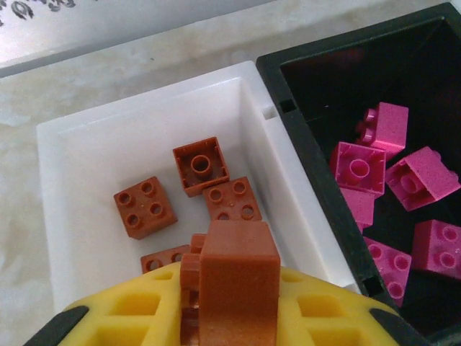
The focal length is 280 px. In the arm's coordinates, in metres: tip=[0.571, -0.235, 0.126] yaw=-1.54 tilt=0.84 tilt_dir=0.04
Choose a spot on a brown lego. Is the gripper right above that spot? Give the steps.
Brown lego: at (239, 266)
Going straight down, the gripper lands at: (228, 278)
Error right in the image ≈ 0.003 m
Error up in the image ≈ 0.002 m
Image right, in the arm's axes = (cos(yaw), sin(yaw)) = (cos(-1.54), sin(-1.54)) = (0.031, -1.000)
Image up, in the arm's axes = (-sin(yaw), cos(yaw)) = (1.000, 0.031)
Move = error right * image right + error up * image up = 0.003 * (0.031, -1.000) + 0.002 * (1.000, 0.031) = (0.002, -0.003) m
Goal = tip + move = (0.571, -0.235) + (0.002, -0.003) = (0.573, -0.238) m
Length of the move = sqrt(0.002^2 + (-0.003)^2) = 0.004 m
Lined up (within 0.02 m)? 0.004 < 0.02, so yes
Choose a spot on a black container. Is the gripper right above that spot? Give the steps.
Black container: at (315, 168)
Going straight down, the gripper lands at: (228, 278)
Error right in the image ≈ 0.041 m
Error up in the image ≈ 0.050 m
Image right, in the arm's axes = (cos(yaw), sin(yaw)) = (cos(-1.54), sin(-1.54)) = (0.031, -1.000)
Image up, in the arm's axes = (-sin(yaw), cos(yaw)) = (1.000, 0.031)
Move = error right * image right + error up * image up = 0.041 * (0.031, -1.000) + 0.050 * (1.000, 0.031) = (0.051, -0.039) m
Goal = tip + move = (0.571, -0.235) + (0.051, -0.039) = (0.622, -0.274) m
Length of the move = sqrt(0.051^2 + (-0.039)^2) = 0.064 m
Lined up (within 0.02 m)? 0.064 >= 0.02, so no
